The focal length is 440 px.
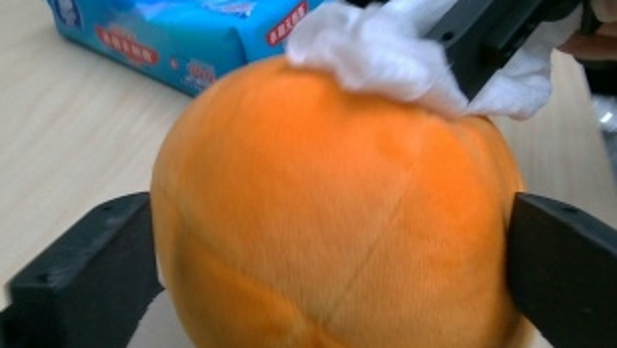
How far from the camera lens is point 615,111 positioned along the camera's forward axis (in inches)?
60.84

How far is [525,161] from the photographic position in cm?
28.0

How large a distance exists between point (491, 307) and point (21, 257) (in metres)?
0.206

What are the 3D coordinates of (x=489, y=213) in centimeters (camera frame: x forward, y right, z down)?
(9.0, 3.7, 0.8)

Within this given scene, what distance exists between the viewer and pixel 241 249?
0.094 metres

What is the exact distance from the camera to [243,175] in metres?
0.097

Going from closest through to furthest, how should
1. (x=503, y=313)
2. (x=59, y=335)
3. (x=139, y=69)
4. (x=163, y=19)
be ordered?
(x=59, y=335), (x=503, y=313), (x=163, y=19), (x=139, y=69)

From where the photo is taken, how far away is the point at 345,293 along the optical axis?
3.57 inches

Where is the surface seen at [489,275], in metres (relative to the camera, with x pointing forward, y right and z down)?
(0.088, 0.036, 0.020)

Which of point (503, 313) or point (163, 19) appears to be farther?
point (163, 19)

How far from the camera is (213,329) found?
3.38 inches

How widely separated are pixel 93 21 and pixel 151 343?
0.773ft

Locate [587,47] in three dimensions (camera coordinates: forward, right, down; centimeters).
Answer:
(17.7, 11.0, -5.0)

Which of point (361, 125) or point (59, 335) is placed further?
point (361, 125)

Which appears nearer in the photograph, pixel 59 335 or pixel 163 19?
pixel 59 335

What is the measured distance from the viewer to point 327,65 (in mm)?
106

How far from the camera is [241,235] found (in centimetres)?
9.4

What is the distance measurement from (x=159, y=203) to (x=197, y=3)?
21.4cm

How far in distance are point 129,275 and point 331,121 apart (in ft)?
0.175

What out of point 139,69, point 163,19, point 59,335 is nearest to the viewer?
point 59,335

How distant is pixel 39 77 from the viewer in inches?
12.02

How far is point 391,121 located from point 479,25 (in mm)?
33
